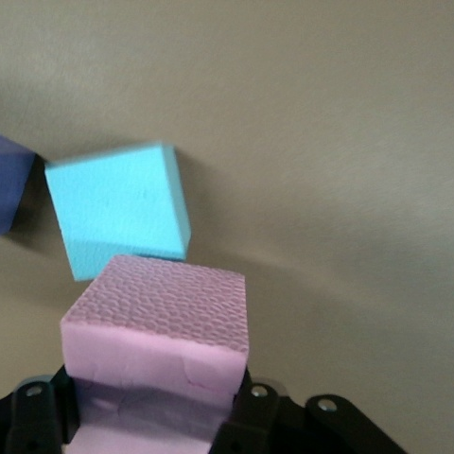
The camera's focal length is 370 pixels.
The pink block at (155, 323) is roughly 58 mm across.
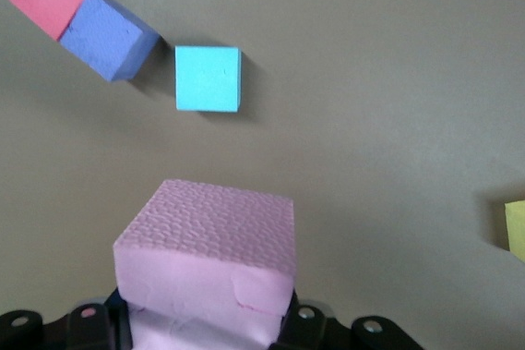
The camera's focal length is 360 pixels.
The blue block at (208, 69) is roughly 60 mm across.
